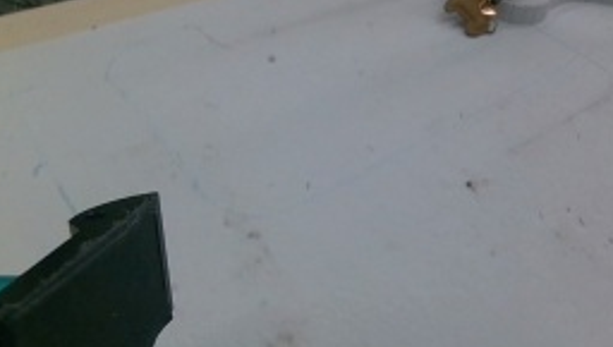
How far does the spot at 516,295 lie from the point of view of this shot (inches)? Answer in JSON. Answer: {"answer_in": 8.7}
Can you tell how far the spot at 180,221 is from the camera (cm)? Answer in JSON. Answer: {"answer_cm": 25.2}
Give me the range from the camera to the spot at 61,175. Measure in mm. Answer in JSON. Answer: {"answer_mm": 273}
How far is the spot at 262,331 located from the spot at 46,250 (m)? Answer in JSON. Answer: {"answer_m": 0.105}
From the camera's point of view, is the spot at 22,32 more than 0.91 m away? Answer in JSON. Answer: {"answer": false}
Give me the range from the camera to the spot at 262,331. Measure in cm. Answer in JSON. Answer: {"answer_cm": 21.1}
